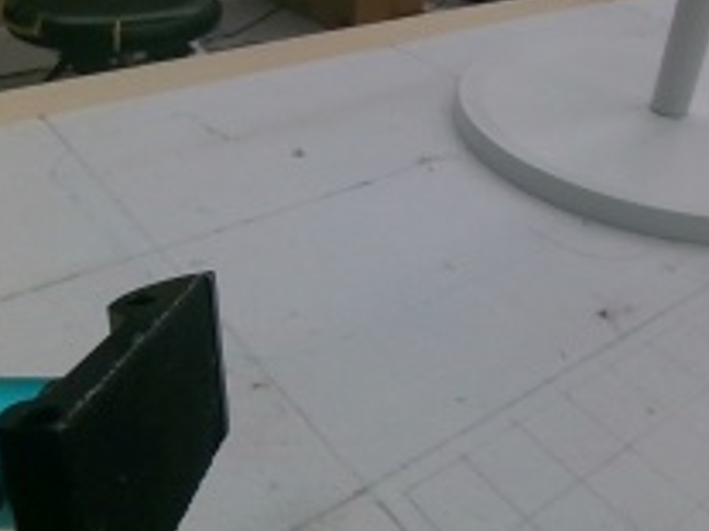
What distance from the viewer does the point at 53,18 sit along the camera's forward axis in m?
1.112

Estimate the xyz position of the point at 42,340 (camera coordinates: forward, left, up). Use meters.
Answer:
(0.234, 0.093, -0.023)

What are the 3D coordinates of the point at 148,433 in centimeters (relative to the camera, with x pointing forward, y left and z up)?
(8.3, 2.2, -1.8)

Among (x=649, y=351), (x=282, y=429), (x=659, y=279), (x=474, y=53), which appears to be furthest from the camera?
(x=474, y=53)

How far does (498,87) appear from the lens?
1.210 feet

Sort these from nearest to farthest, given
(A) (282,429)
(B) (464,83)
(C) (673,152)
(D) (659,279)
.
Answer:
(A) (282,429) < (D) (659,279) < (C) (673,152) < (B) (464,83)

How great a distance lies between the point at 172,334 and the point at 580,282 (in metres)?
0.196

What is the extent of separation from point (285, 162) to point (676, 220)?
0.536ft

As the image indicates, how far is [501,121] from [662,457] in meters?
0.187

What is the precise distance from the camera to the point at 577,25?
19.42 inches

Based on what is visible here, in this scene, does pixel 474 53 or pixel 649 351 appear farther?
pixel 474 53

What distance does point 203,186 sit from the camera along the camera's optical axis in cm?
31.0

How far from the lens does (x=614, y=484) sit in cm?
18.6

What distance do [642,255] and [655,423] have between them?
0.088 meters

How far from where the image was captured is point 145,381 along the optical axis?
0.082m

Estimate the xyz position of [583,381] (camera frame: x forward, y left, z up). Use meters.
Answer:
(0.217, -0.069, -0.035)

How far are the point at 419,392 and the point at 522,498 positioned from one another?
0.045 meters

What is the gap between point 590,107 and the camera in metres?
0.354

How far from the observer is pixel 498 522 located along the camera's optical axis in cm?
17.8

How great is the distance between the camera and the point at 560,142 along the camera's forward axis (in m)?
0.323

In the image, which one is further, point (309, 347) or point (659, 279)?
point (659, 279)

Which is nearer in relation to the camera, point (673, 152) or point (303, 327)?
point (303, 327)

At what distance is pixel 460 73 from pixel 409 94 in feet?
0.143
